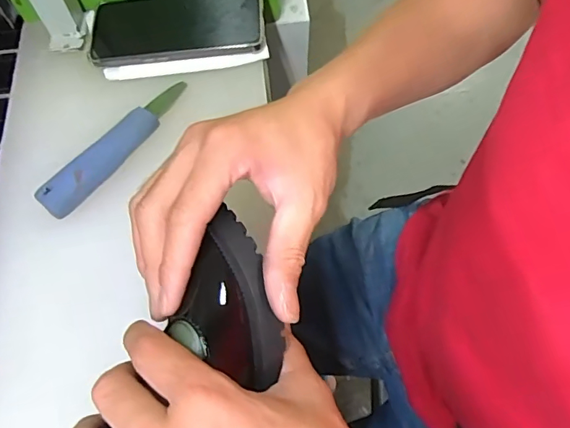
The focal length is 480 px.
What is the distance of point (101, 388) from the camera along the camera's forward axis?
22.5cm

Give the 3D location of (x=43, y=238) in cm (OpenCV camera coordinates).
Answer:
(-18.9, 1.9, 36.8)

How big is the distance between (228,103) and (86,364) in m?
0.249

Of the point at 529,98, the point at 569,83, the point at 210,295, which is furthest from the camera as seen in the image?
the point at 210,295

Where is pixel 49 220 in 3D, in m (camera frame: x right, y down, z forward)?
(-0.187, 0.005, 0.374)

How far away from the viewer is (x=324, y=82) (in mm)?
312

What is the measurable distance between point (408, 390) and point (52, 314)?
0.325 metres

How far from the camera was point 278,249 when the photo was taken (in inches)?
10.38

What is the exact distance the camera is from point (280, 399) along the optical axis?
225mm

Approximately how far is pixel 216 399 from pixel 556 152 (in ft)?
0.627

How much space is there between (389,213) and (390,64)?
10.65 inches

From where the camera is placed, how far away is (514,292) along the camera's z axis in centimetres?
26.1

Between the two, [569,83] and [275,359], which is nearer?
[569,83]

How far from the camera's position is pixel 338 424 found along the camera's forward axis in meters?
0.222

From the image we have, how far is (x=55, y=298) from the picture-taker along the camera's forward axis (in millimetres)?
366

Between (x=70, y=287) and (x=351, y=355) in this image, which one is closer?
(x=70, y=287)

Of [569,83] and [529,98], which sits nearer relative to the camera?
[569,83]

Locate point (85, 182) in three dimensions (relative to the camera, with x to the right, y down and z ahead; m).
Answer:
(-0.160, -0.025, 0.377)

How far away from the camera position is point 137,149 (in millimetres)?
396

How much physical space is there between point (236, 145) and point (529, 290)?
0.565 feet

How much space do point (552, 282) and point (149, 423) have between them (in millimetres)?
203

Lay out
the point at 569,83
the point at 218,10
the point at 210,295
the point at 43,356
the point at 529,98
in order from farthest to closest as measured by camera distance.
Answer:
the point at 218,10
the point at 43,356
the point at 210,295
the point at 529,98
the point at 569,83

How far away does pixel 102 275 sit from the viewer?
379 mm
